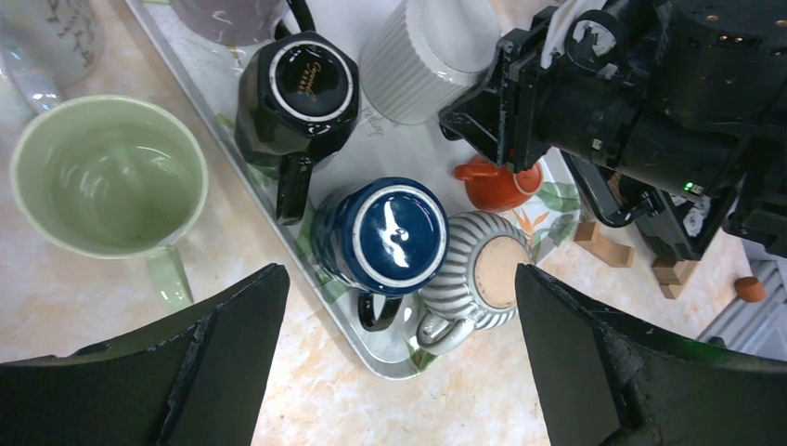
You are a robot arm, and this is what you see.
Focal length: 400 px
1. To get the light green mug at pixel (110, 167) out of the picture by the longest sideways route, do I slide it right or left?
right
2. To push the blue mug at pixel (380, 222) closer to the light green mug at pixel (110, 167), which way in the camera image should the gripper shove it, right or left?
left
